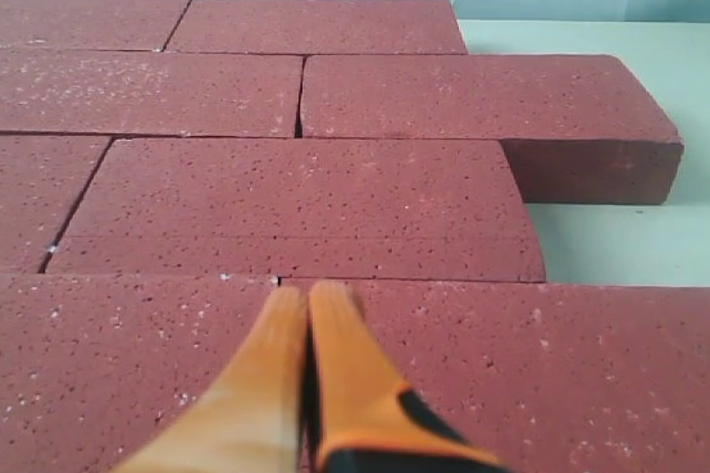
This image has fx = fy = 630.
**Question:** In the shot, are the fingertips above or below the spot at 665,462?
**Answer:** above

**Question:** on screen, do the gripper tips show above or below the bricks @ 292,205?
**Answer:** below

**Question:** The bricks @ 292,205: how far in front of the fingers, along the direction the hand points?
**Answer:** 0.207 m

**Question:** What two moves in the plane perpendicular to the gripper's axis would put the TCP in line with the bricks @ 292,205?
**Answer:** 0.009 m to the left / 0.066 m down

